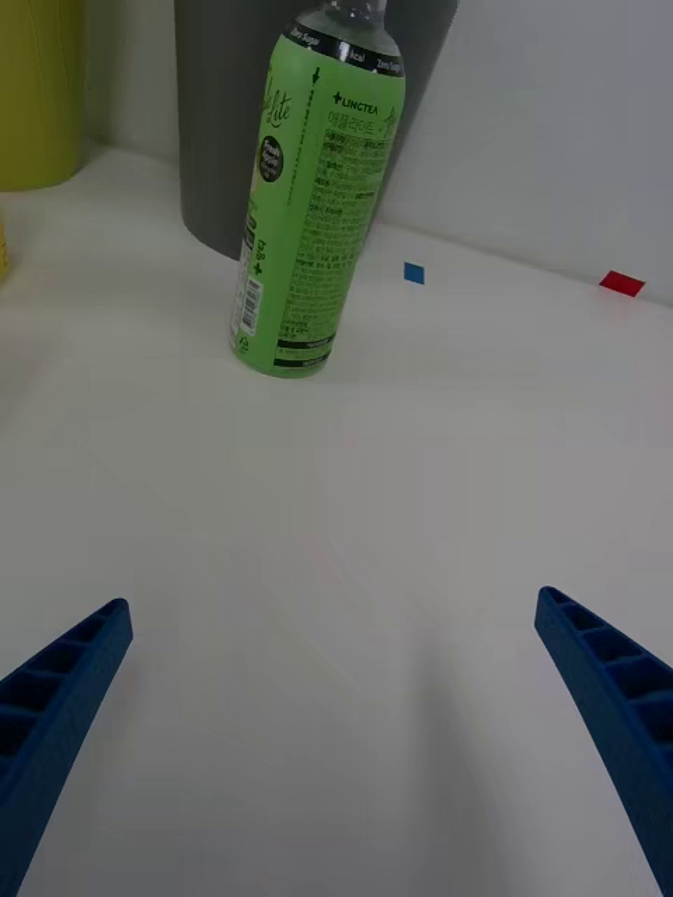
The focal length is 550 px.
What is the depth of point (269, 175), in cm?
25.7
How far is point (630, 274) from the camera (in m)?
0.589
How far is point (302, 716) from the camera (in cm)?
19.1
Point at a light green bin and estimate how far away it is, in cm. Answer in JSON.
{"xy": [39, 93], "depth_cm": 38.8}
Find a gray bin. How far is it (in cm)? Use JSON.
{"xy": [225, 112], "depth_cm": 35.9}
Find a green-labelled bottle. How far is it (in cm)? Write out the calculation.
Location: (316, 195)
Edges: (252, 177), (379, 195)
Apparent size = √((379 - 252)² + (195 - 177)²) = 128 px
Real size ≈ 6.3 cm
Distance = focal length · real size / apparent size = 550 · 6.3 / 128 = 27.1 cm
